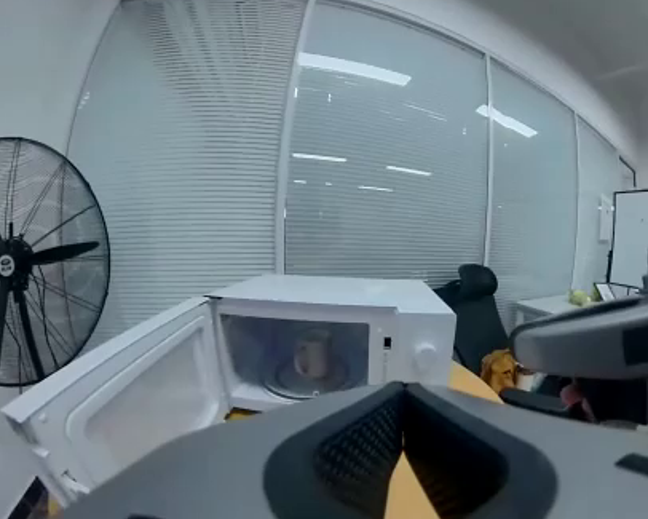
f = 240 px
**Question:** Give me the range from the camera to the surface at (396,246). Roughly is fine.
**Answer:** approximately 108cm

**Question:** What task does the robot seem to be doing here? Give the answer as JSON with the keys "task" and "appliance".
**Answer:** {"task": "putting a cup in or taking it out", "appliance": "microwave"}

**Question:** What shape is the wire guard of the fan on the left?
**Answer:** The fan's wire guard is round.

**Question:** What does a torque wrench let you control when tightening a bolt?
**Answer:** How much turning force is applied

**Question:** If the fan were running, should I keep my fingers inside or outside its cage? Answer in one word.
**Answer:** Outside

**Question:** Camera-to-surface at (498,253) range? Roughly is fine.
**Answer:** approximately 115cm

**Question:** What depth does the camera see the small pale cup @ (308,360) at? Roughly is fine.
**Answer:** approximately 50cm

